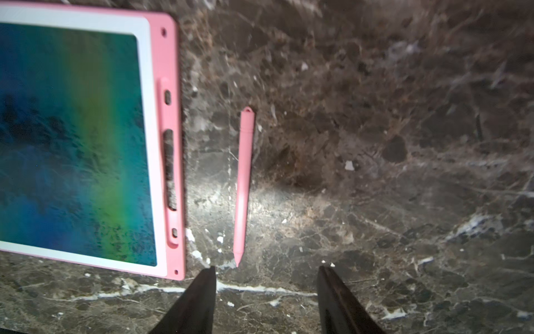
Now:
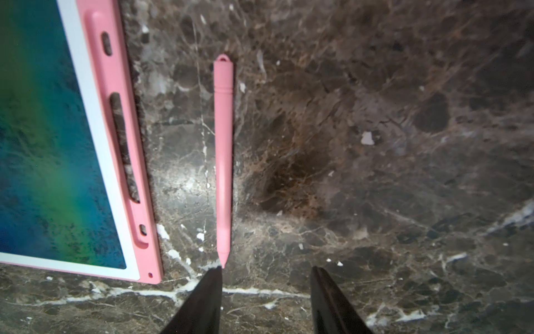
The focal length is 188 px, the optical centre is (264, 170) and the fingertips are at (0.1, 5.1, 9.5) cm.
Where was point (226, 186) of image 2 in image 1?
[243, 199]
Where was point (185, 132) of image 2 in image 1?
[215, 158]
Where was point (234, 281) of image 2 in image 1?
[245, 279]
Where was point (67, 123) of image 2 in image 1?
[130, 149]
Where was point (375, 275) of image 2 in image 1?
[361, 276]
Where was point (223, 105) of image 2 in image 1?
[245, 140]
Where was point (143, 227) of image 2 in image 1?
[174, 230]
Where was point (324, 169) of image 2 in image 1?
[319, 187]
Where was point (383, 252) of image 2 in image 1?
[367, 255]
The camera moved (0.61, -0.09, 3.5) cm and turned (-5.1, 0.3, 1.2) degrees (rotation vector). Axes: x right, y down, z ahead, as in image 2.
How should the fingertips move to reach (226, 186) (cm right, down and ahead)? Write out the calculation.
Match in image 1: (243, 199)
Lens distortion: small
Without the rotation = (243, 199) rotated by (5.1, -0.3, -1.2) degrees = (243, 183)
Shift in x = 243 − 226 = 17 px
Pixels from centre = 243 − 264 = -21 px
Depth = (focal length × move right − pixels from centre × move ahead) / shift = (188 × 0.61 − (-21) × 3.5) / 17 = (114.68 − (-73.5)) / 17 = 188.18 / 17 = 11.1 cm
Right of the camera = (x − centre x) × depth / focal length = (226 − 264) × 11.1 / 188 = -2.2 cm
Down from the camera = (y − centre y) × depth / focal length = (186 − 170) × 11.1 / 188 = 0.9 cm
From the fingertips = (right, down, depth) − fingertips = (-2.2, 0.9, 11.1) − (0.1, 5.1, 9.5) = (-2.3, -4.2, 1.6) cm
Between the fingers? no
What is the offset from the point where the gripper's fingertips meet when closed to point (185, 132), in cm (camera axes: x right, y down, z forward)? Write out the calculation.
Match in image 1: (215, 158)
Lens distortion: small
Without the rotation = (215, 158) rotated by (5.1, -0.3, -1.2) degrees = (213, 142)
Shift in x = 213 − 185 = 28 px
Pixels from centre = 213 − 264 = -51 px
Depth = (focal length × move right − pixels from centre × move ahead) / shift = (188 × 0.61 − (-51) × 3.5) / 28 = (114.68 − (-178.5)) / 28 = 293.18 / 28 = 10.5 cm
Right of the camera = (x − centre x) × depth / focal length = (185 − 264) × 10.5 / 188 = -4.4 cm
Down from the camera = (y − centre y) × depth / focal length = (132 − 170) × 10.5 / 188 = -2.1 cm
From the fingertips = (right, down, depth) − fingertips = (-4.4, -2.1, 10.5) − (0.1, 5.1, 9.5) = (-4.5, -7.2, 1.0) cm
Between the fingers? no
